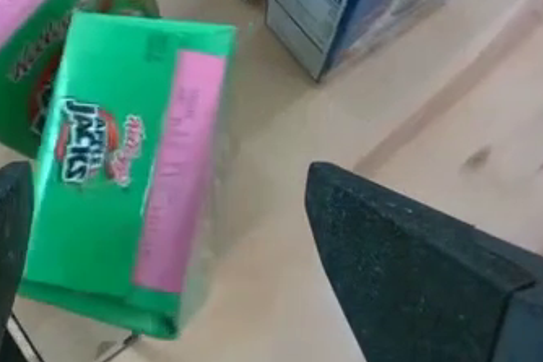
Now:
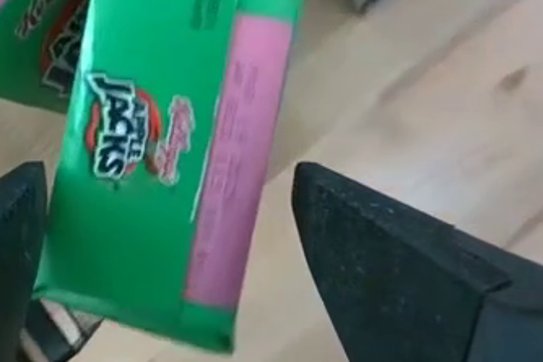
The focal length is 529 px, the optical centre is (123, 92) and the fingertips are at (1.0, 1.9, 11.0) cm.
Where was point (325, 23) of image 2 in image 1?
[291, 93]
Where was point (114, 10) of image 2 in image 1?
[83, 47]
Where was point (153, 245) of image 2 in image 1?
[108, 238]
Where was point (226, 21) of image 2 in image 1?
[172, 55]
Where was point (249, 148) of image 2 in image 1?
[190, 154]
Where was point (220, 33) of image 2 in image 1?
[167, 64]
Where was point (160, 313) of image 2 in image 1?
[110, 297]
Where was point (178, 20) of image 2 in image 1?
[133, 55]
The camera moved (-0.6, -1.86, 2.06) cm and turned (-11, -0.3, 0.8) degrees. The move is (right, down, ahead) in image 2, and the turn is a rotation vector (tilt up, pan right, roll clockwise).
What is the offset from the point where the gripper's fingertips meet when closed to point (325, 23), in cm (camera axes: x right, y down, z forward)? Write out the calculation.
Match in image 1: (291, 93)
Lens distortion: small
With the camera's turn undone = (291, 93) rotated by (11, 0.3, -0.8) degrees = (297, -12)
Parallax in y = -12 − 23 = -35 px
Pixels from centre = -12 − 92 = -104 px
Depth = (focal length × move down − pixels from centre × move ahead) ÷ parallax = (529 × (-1.86) − (-104) × 2.06) ÷ (-35) = (-983.94 − (-214.24)) ÷ (-35) = -769.7 ÷ (-35) = 22.0 cm
Right of the camera = (x − centre x) × depth ÷ focal length = (325 − 123) × 22.0 ÷ 529 = 8.4 cm
Down from the camera = (y − centre y) × depth ÷ focal length = (23 − 92) × 22.0 ÷ 529 = -2.9 cm
Offset = (right, down, depth) − fingertips = (8.4, -2.9, 22.0) − (1.0, 1.9, 11.0) = (7.4, -4.8, 11.0) cm
If I closed now, would that point be between the fingertips? no
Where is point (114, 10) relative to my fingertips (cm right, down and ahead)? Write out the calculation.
Match in image 1: (83, 47)
Lens distortion: small
With the camera's turn undone = (83, 47) rotated by (11, 0.3, -0.8) degrees = (83, -58)
Parallax in y = -58 − 10 = -68 px
Pixels from centre = -58 − 92 = -150 px
Depth = (focal length × move down − pixels from centre × move ahead) ÷ parallax = (529 × (-1.86) − (-150) × 2.06) ÷ (-68) = (-983.94 − (-309)) ÷ (-68) = -674.94 ÷ (-68) = 9.9 cm
Right of the camera = (x − centre x) × depth ÷ focal length = (114 − 123) × 9.9 ÷ 529 = -0.2 cm
Down from the camera = (y − centre y) × depth ÷ focal length = (10 − 92) × 9.9 ÷ 529 = -1.5 cm
Offset = (right, down, depth) − fingertips = (-0.2, -1.5, 9.9) − (1.0, 1.9, 11.0) = (-1.2, -3.4, -1.1) cm
If I closed now, would that point be between the fingertips? no
